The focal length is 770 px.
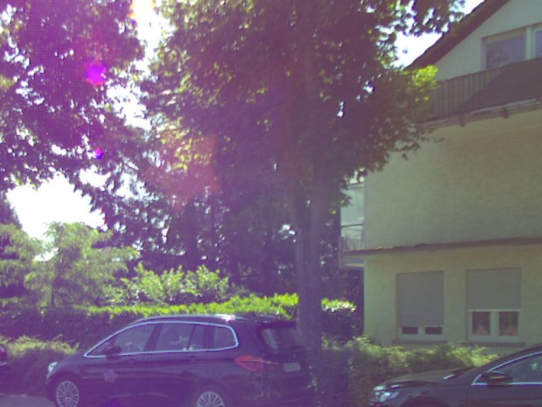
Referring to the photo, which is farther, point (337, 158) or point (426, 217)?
point (426, 217)

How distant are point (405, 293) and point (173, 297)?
300 inches

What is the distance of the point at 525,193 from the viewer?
1960 cm

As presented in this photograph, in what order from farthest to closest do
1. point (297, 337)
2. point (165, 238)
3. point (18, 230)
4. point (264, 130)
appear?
point (165, 238)
point (18, 230)
point (264, 130)
point (297, 337)

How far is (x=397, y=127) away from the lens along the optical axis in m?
12.3

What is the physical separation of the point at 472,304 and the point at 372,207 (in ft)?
11.8

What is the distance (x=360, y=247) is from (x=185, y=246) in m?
19.2

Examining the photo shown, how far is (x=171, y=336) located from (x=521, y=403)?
193 inches

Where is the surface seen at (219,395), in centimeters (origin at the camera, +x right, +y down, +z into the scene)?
(-70, 255, 1056)

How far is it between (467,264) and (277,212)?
17.7 m

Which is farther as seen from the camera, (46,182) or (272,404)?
(46,182)

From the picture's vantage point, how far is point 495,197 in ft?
65.4

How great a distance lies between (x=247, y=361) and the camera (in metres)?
10.5

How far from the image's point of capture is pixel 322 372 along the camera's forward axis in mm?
12800

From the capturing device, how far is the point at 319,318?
13430mm

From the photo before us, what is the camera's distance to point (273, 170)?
13673mm

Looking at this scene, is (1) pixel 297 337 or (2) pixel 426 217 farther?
(2) pixel 426 217

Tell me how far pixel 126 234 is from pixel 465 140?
17635mm

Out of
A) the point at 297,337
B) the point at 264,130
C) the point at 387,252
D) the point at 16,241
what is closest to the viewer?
the point at 297,337

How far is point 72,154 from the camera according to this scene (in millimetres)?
19033

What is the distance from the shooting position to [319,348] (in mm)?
13389

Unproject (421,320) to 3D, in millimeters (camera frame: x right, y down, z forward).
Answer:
(3692, 2915, 20714)

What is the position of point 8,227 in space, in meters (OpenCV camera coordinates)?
(-8.84, 0.71, 25.33)
